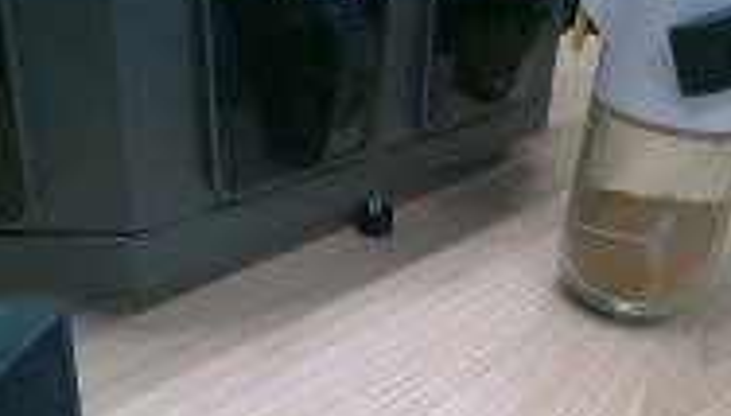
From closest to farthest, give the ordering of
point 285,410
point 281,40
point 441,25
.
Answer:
1. point 285,410
2. point 281,40
3. point 441,25

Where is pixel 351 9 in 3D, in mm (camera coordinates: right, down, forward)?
(-4, -66, 292)

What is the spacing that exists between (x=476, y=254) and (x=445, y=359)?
84mm

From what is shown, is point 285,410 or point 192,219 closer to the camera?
point 285,410

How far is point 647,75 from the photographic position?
283 mm

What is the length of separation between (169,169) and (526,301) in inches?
5.56

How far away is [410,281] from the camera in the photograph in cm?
32.7

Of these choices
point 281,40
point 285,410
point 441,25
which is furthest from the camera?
point 441,25

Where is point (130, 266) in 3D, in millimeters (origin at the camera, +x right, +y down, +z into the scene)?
(-78, 20, 281)

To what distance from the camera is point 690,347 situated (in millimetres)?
302

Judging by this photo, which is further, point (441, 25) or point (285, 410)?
point (441, 25)

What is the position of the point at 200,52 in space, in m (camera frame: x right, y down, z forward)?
(-0.053, -0.049, 0.277)

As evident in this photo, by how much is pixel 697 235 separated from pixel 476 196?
0.133m

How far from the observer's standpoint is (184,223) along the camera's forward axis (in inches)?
11.51

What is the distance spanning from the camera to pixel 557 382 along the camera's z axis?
274 mm

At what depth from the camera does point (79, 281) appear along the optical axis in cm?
28.5

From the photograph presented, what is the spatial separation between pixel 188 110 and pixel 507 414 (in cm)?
14.1

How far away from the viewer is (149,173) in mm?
275

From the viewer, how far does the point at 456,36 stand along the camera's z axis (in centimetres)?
36.7

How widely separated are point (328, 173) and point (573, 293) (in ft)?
0.356

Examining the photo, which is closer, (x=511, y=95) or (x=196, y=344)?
(x=196, y=344)

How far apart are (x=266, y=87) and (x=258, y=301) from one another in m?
0.075

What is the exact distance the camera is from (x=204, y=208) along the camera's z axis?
0.298 meters
